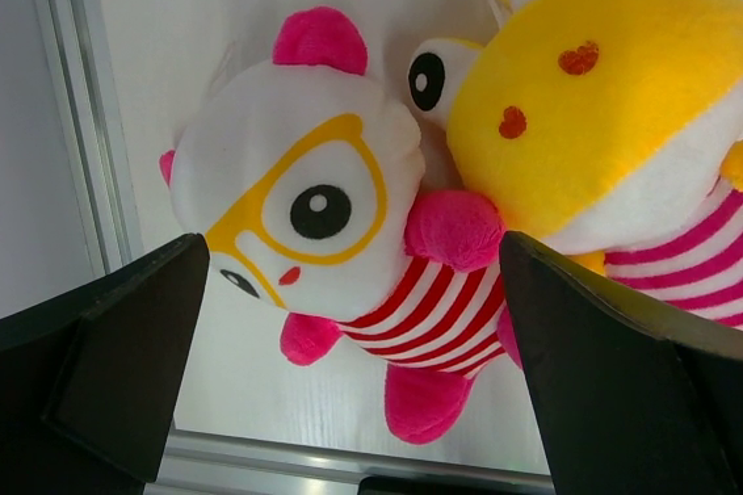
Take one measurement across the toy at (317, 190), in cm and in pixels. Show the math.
Real size ~ 17.6 cm
Edges: (231, 78), (469, 389)
Size in pixels = sqrt((469 - 231)**2 + (389 - 78)**2) = 392 px
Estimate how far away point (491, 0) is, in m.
0.203
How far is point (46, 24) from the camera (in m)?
0.307
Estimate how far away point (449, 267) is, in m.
0.208
